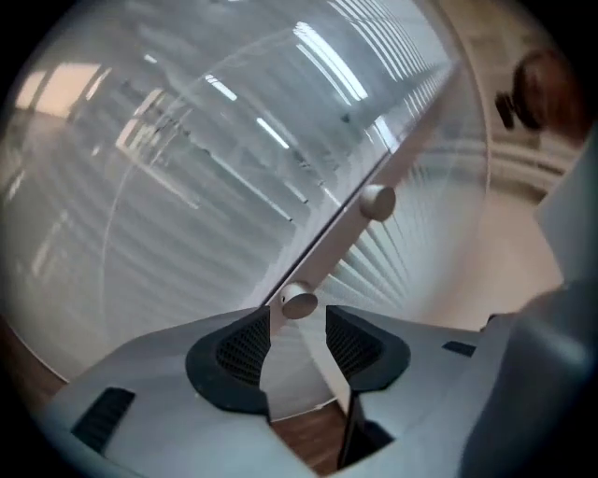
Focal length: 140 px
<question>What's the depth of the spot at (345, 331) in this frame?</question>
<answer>7.1 centimeters</answer>
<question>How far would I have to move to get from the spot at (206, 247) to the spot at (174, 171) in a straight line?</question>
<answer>6.8 centimeters</answer>
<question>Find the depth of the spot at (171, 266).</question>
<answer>10.0 centimeters</answer>
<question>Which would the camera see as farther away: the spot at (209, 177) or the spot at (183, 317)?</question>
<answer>The spot at (183, 317)</answer>
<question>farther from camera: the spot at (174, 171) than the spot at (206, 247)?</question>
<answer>No</answer>
